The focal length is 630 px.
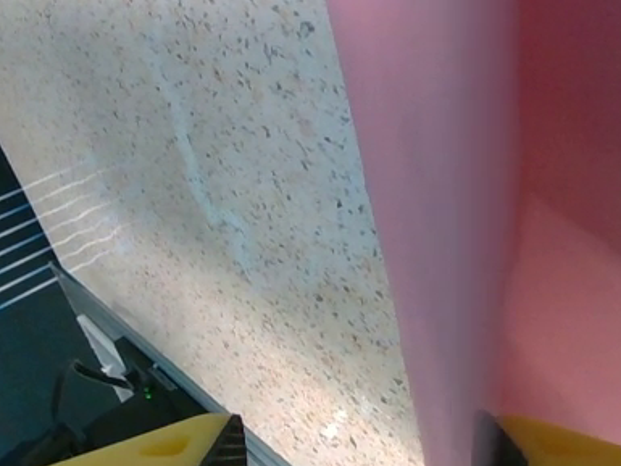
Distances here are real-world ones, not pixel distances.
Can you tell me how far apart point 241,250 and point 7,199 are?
1.801 feet

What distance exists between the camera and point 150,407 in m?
0.473

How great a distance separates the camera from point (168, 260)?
0.337 meters

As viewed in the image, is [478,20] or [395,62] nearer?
[478,20]

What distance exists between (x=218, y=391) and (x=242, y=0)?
275 millimetres

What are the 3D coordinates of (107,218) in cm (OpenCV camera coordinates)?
(-12.7, -0.9, 40.3)

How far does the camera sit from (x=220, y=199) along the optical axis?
238mm

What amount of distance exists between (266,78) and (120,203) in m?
0.213

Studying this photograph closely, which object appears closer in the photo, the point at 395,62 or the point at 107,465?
the point at 107,465

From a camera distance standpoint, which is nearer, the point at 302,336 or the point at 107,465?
the point at 107,465

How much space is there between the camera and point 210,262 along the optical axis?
281 millimetres

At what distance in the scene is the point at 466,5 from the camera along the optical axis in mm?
106

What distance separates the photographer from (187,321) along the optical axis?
366 mm

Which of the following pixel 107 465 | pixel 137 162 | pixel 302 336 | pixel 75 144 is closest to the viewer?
pixel 107 465

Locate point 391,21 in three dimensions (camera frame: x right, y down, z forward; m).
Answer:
(0.016, -0.042, 0.123)

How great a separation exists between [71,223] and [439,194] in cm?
43.2

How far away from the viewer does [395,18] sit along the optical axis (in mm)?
121

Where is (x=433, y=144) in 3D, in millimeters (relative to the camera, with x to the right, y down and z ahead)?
(26, -19, 130)

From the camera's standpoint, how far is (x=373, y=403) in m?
0.216

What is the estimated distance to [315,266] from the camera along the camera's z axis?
202 mm

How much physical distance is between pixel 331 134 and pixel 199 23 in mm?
60

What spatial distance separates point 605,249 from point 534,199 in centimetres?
1.5

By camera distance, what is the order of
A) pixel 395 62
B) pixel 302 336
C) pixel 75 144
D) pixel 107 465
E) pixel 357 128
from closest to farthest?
pixel 107 465 → pixel 395 62 → pixel 357 128 → pixel 302 336 → pixel 75 144
